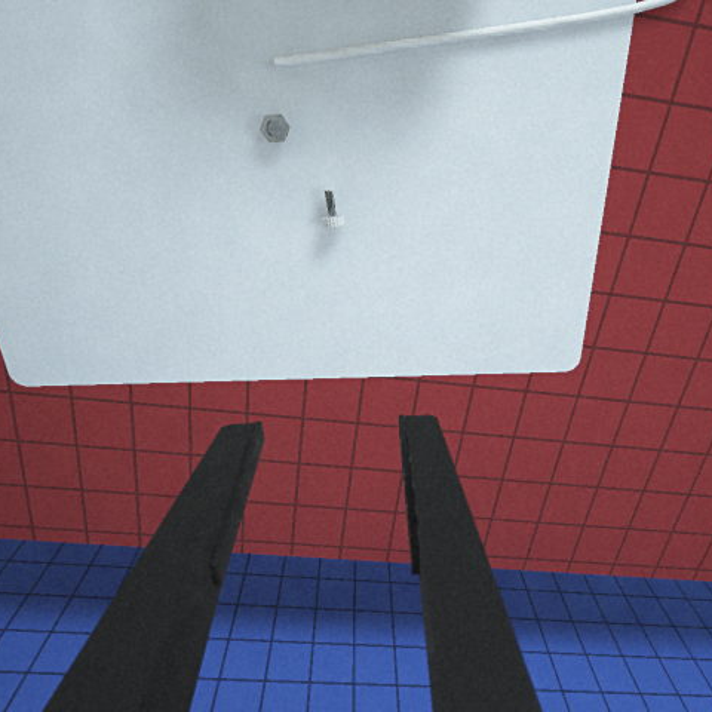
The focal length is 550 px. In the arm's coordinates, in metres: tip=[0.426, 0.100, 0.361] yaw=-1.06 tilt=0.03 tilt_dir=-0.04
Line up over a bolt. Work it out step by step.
Bolt: at (333, 215)
Going straight down, the gripper lands at: (350, 198)
Error right in the picture ≈ -0.013 m
Error up in the picture ≈ -0.010 m
Picture right, in the arm's axes = (cos(yaw), sin(yaw)) = (cos(-1.06), sin(-1.06)) = (0.489, -0.872)
Picture up, in the arm's axes = (-sin(yaw), cos(yaw)) = (0.872, 0.489)
Move = error right × picture right + error up × picture up = -0.013 × (0.489, -0.872) + (-0.010) × (0.872, 0.489) = (-0.015, 0.006) m
New position = tip + move = (0.426, 0.100) + (-0.015, 0.006) = (0.411, 0.106) m
Distance to move = √((-0.015)² + 0.006²) = 0.016 m
Lined up before moving (within 0.02 m)? 0.016 < 0.02, so yes
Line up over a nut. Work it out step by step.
Nut: at (266, 128)
Going straight down, the gripper lands at: (350, 198)
Error right in the picture ≈ -0.050 m
Error up in the picture ≈ 0.045 m
Picture right, in the arm's axes = (cos(yaw), sin(yaw)) = (cos(-1.06), sin(-1.06)) = (0.489, -0.872)
Picture up, in the arm's axes = (-sin(yaw), cos(yaw)) = (0.872, 0.489)
Move = error right × picture right + error up × picture up = -0.050 × (0.489, -0.872) + 0.045 × (0.872, 0.489) = (0.015, 0.066) m
New position = tip + move = (0.426, 0.100) + (0.015, 0.066) = (0.441, 0.166) m
Distance to move = √(0.015² + 0.066²) = 0.068 m
Lined up before moving (within 0.02 m)? 0.068 ≥ 0.02, so no
